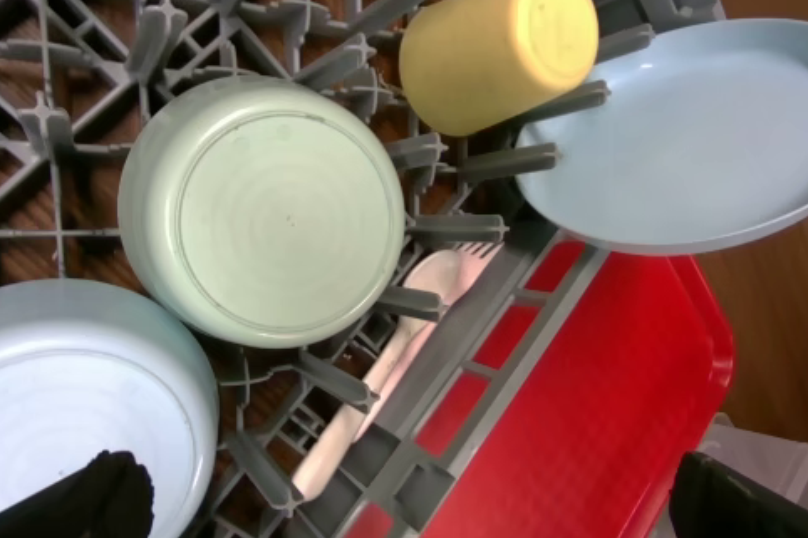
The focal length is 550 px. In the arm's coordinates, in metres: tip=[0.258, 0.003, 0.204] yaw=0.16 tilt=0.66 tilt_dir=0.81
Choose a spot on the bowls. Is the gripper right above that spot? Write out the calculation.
Bowls: at (24, 413)
Spot straight below the gripper: (195, 329)
Error right in the image ≈ -0.064 m
Error up in the image ≈ -0.012 m
Image right, in the arm's axes = (cos(yaw), sin(yaw)) = (cos(0.16), sin(0.16)) = (0.987, 0.159)
Image up, in the arm's axes = (-sin(yaw), cos(yaw)) = (-0.159, 0.987)
Move = error right × image right + error up × image up = -0.064 × (0.987, 0.159) + (-0.012) × (-0.159, 0.987) = (-0.061, -0.022) m
Goal = tip + move = (0.258, 0.003) + (-0.061, -0.022) = (0.197, -0.019) m
Distance to move = √((-0.061)² + (-0.022)²) = 0.065 m
Lined up (within 0.02 m)? 0.065 ≥ 0.02, so no
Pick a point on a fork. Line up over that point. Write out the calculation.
Fork: at (468, 270)
Spot straight below the gripper: (195, 329)
Error right in the image ≈ 0.152 m
Error up in the image ≈ 0.027 m
Image right, in the arm's axes = (cos(yaw), sin(yaw)) = (cos(0.16), sin(0.16)) = (0.987, 0.159)
Image up, in the arm's axes = (-sin(yaw), cos(yaw)) = (-0.159, 0.987)
Move = error right × image right + error up × image up = 0.152 × (0.987, 0.159) + 0.027 × (-0.159, 0.987) = (0.146, 0.051) m
Goal = tip + move = (0.258, 0.003) + (0.146, 0.051) = (0.404, 0.054) m
Distance to move = √(0.146² + 0.051²) = 0.155 m
Lined up before moving (within 0.02 m)? 0.155 ≥ 0.02, so no
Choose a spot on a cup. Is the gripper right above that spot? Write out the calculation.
Cup: at (497, 54)
Spot straight below the gripper: (195, 329)
Error right in the image ≈ 0.118 m
Error up in the image ≈ 0.130 m
Image right, in the arm's axes = (cos(yaw), sin(yaw)) = (cos(0.16), sin(0.16)) = (0.987, 0.159)
Image up, in the arm's axes = (-sin(yaw), cos(yaw)) = (-0.159, 0.987)
Move = error right × image right + error up × image up = 0.118 × (0.987, 0.159) + 0.130 × (-0.159, 0.987) = (0.096, 0.147) m
Goal = tip + move = (0.258, 0.003) + (0.096, 0.147) = (0.354, 0.150) m
Distance to move = √(0.096² + 0.147²) = 0.176 m
Lined up (within 0.02 m)? 0.176 ≥ 0.02, so no
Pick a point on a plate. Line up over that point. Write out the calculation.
Plate: at (714, 136)
Spot straight below the gripper: (195, 329)
Error right in the image ≈ 0.262 m
Error up in the image ≈ 0.106 m
Image right, in the arm's axes = (cos(yaw), sin(yaw)) = (cos(0.16), sin(0.16)) = (0.987, 0.159)
Image up, in the arm's axes = (-sin(yaw), cos(yaw)) = (-0.159, 0.987)
Move = error right × image right + error up × image up = 0.262 × (0.987, 0.159) + 0.106 × (-0.159, 0.987) = (0.242, 0.146) m
Goal = tip + move = (0.258, 0.003) + (0.242, 0.146) = (0.500, 0.149) m
Distance to move = √(0.242² + 0.146²) = 0.283 m
Lined up before moving (within 0.02 m)? 0.283 ≥ 0.02, so no
